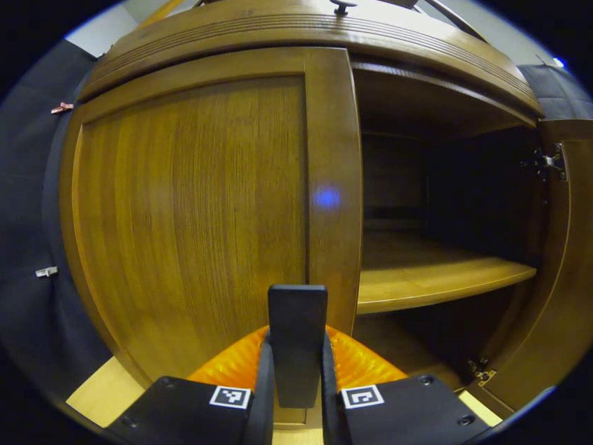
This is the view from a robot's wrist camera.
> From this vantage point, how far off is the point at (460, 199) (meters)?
Approximately 0.343 metres.
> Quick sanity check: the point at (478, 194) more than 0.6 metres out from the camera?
No
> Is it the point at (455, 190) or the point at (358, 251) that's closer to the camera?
The point at (358, 251), it seems.
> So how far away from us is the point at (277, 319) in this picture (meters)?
It's roughly 0.112 metres from the lens.
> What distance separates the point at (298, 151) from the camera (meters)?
The depth is 0.140 metres.
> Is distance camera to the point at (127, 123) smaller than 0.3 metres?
Yes
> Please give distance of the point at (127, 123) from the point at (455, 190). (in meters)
My estimate is 0.510 metres.
